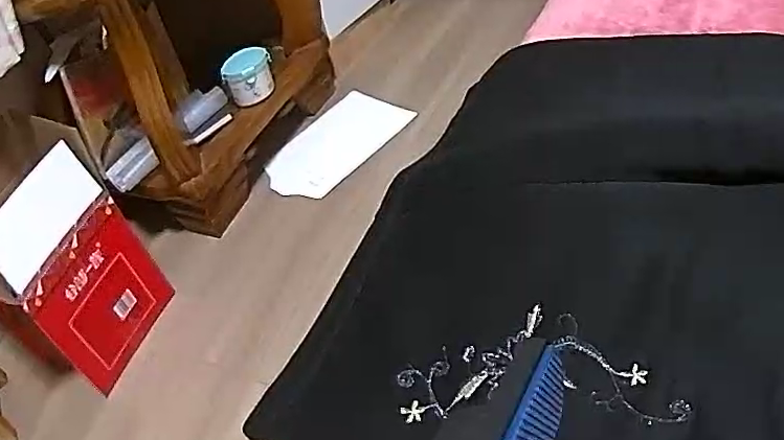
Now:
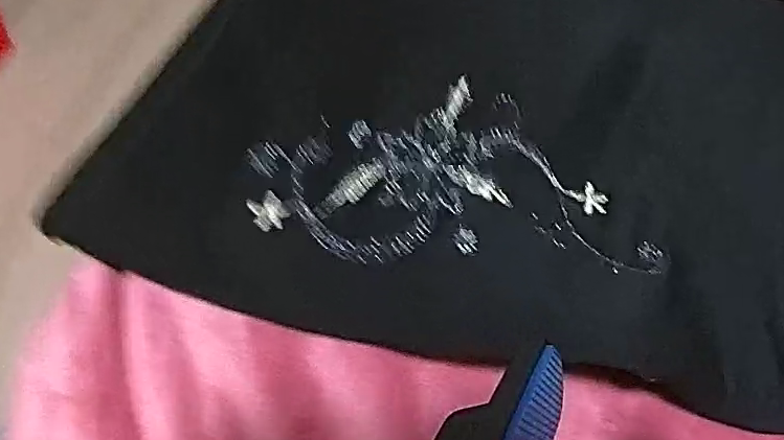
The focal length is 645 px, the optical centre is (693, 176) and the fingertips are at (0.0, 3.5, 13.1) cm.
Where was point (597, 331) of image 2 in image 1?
out of view
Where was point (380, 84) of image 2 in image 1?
[473, 313]
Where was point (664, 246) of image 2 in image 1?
[690, 399]
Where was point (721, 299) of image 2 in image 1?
[735, 431]
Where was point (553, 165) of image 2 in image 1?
[605, 356]
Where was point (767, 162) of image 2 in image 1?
[767, 322]
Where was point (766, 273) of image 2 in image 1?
[770, 407]
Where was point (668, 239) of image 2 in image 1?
[695, 393]
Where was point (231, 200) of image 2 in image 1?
[389, 409]
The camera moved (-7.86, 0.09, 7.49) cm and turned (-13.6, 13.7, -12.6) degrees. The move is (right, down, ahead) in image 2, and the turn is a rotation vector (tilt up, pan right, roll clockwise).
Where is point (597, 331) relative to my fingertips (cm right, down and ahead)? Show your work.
In image 1: out of view, so can't triangulate
Estimated depth: about 19.9 cm
Right of the camera: about -3.1 cm
Down from the camera: about 4.9 cm
From the fingertips = (right, down, depth) - fingertips = (-3.1, 4.9, 19.9) - (0.0, 3.5, 13.1) = (-3.1, 1.4, 6.8) cm
Is that point where the fingertips would close? no
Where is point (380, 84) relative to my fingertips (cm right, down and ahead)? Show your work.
In image 1: (473, 313)
Lens distortion: too large to triangulate
Estimated depth: about 22.1 cm
Right of the camera: about -11.8 cm
Down from the camera: about -3.5 cm
From the fingertips = (right, down, depth) - fingertips = (-11.8, -3.5, 22.1) - (0.0, 3.5, 13.1) = (-11.8, -7.0, 9.0) cm
Is that point where the fingertips would close? no
